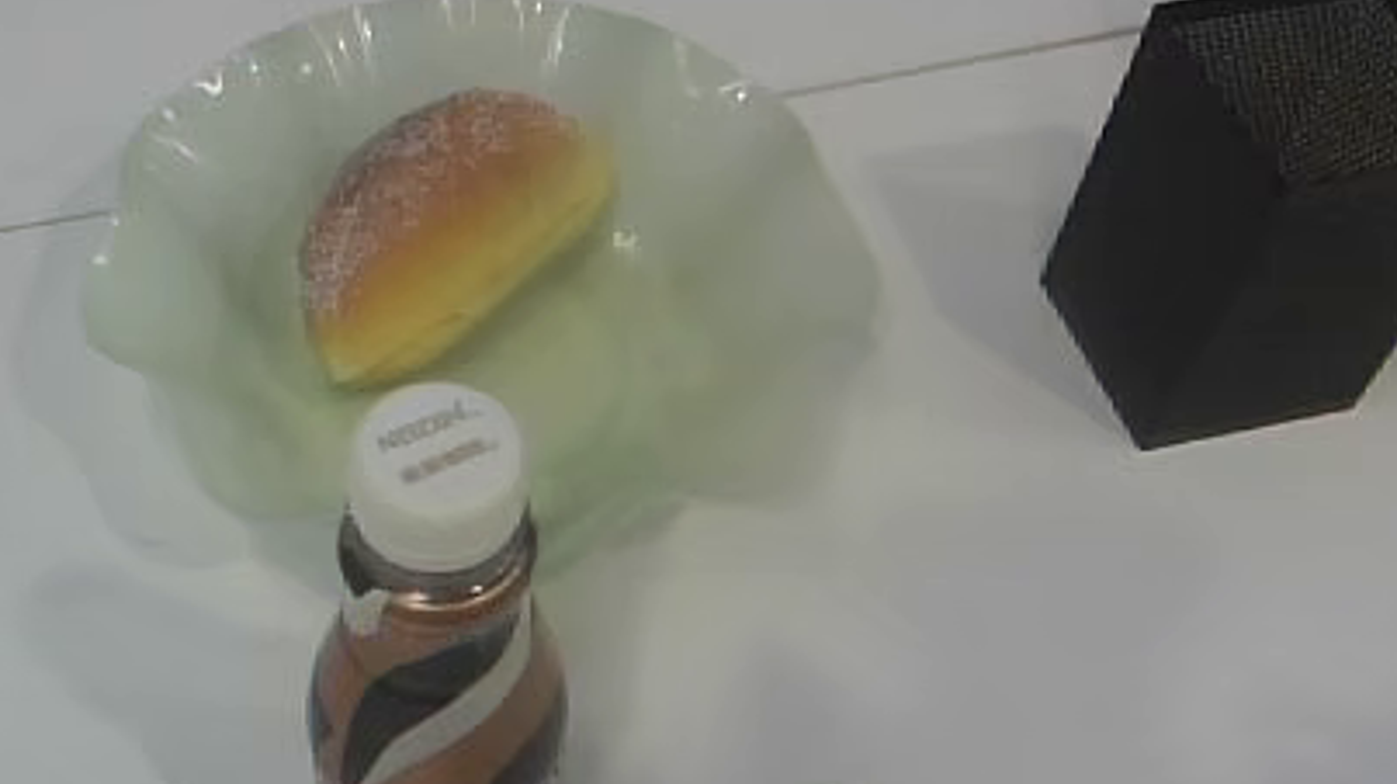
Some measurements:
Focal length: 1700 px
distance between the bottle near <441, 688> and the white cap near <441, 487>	0.05 m
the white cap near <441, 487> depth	0.29 m
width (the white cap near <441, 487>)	0.03 m
